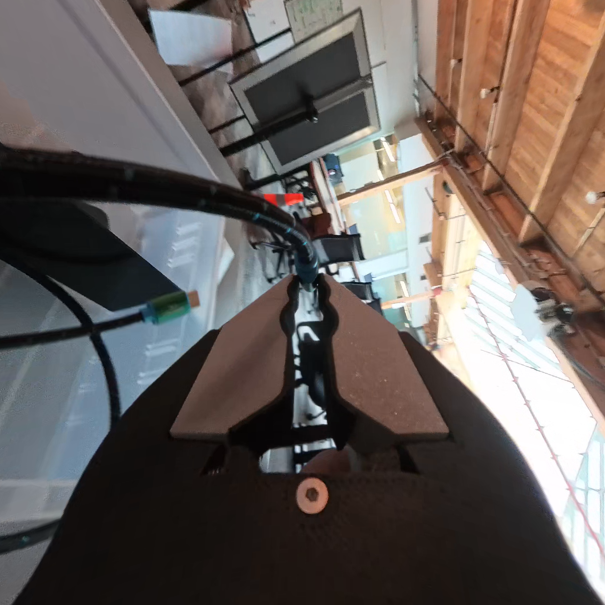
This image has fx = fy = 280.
Operator: Which one is more distant from the lens: the point at 180,6 or the point at 504,220? Answer in a sentence.
Robot: Depth comparison of the point at 180,6 and the point at 504,220: the farther is the point at 504,220.
Operator: i need the depth for the point at 166,441
Answer in a sentence.
Robot: Judging by eye, the point at 166,441 is 6cm from the camera.
Operator: how far away is the point at 78,143 from the camera in this shot
Answer in a sentence.
Robot: Judging by eye, the point at 78,143 is 27cm from the camera.
